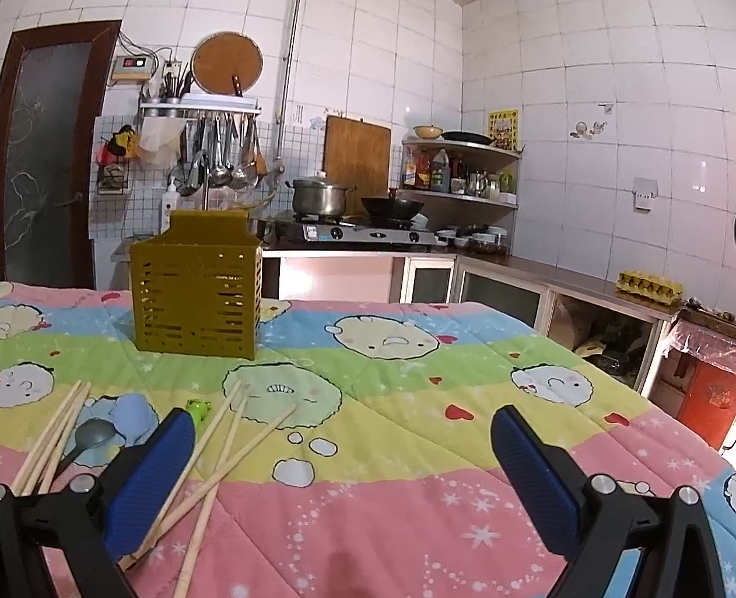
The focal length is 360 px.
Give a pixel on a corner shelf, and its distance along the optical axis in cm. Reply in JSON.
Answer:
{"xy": [462, 177], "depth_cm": 210.9}

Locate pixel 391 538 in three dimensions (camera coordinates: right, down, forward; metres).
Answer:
(0.016, 0.137, 0.173)

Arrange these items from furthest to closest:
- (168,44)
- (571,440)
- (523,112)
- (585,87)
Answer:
(523,112) > (585,87) > (168,44) > (571,440)

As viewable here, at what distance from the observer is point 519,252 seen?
6.836 feet

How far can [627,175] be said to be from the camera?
1.430 meters

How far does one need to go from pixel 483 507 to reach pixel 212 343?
0.326 m

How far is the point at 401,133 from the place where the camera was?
2105mm

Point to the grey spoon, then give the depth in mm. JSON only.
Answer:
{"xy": [92, 436], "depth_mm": 202}

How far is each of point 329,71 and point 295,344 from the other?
1875mm

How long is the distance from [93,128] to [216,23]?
2.689ft

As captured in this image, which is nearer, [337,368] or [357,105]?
[337,368]

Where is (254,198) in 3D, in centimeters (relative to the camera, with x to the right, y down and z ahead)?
(-55.5, -50.1, 167.0)

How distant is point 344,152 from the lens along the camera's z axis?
1.902 meters

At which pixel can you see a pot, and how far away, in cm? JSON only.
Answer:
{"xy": [319, 197], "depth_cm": 150.1}

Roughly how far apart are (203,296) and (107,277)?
1482 mm

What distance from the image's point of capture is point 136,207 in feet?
4.590

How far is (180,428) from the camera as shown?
9.1cm

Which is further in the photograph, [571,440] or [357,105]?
[357,105]

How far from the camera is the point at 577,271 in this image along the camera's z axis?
1762mm

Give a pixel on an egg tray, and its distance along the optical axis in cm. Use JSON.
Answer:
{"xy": [649, 285], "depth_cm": 118.1}

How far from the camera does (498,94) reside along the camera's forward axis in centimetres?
204.1
